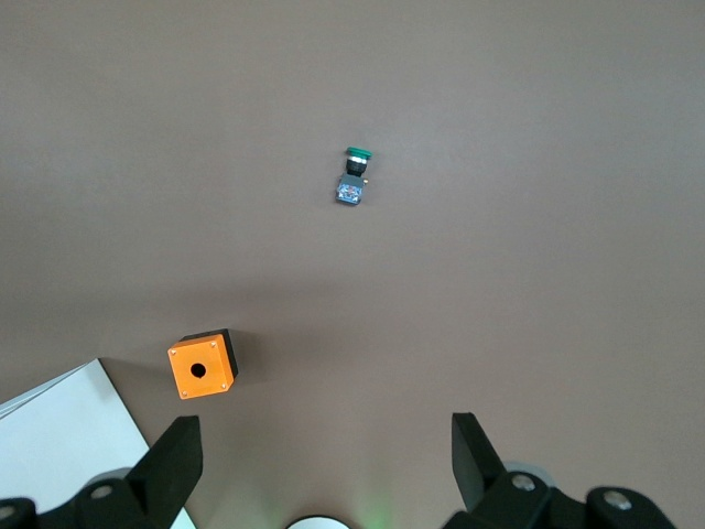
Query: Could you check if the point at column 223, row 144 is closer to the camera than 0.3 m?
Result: Nope
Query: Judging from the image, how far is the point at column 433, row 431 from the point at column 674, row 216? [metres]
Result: 0.512 m
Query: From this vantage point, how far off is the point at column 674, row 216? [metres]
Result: 0.660 m
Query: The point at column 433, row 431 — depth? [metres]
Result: 0.703 m
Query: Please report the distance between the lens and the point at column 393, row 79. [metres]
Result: 0.621 m
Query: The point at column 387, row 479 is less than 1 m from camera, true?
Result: Yep
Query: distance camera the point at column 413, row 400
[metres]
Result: 0.695 m
